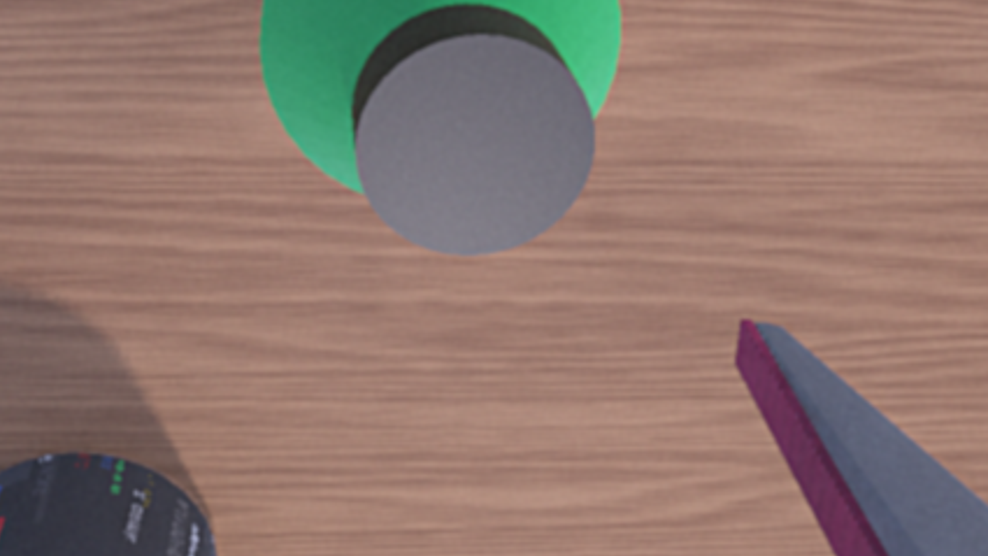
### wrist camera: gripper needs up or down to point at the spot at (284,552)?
Per the wrist feed, pointing the jaws at the spot at (284,552) needs a move down.

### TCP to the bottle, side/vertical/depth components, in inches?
The gripper-frame move from the fingertips to the bottle is 0.4 in right, 1.0 in up and 1.3 in forward.

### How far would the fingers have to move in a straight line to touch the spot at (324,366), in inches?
Distance from the fingertips to the spot at (324,366): 7.5 in.

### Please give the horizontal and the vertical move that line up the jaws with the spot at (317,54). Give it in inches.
Pointing the fingers straight at the spot at (317,54) calls for a shift of 0.2 in left and 0.6 in up.

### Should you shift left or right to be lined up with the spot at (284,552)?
To line up with the spot at (284,552), the gripper must shift left.

